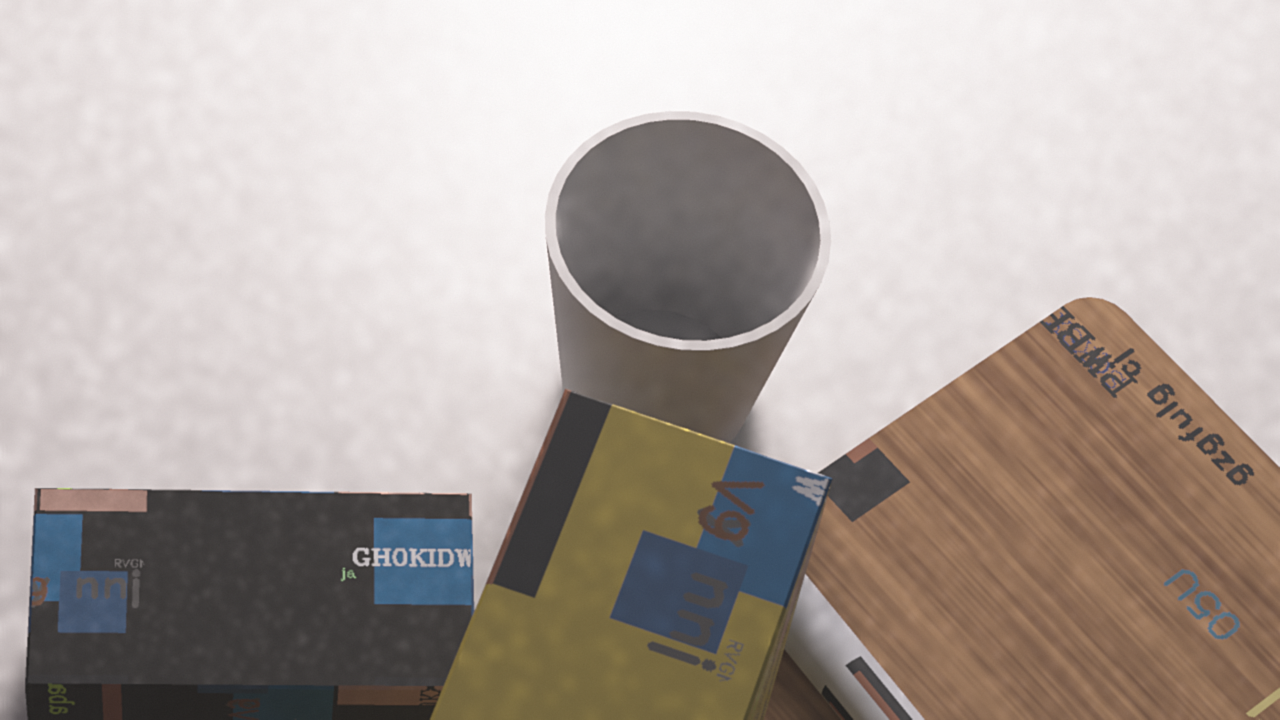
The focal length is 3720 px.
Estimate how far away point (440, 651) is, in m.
0.971
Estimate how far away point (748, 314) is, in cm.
110.3
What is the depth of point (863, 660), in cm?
104.9
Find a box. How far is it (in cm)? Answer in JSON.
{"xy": [245, 603], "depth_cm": 97.2}
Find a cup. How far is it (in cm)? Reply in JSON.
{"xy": [681, 265], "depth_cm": 110.8}
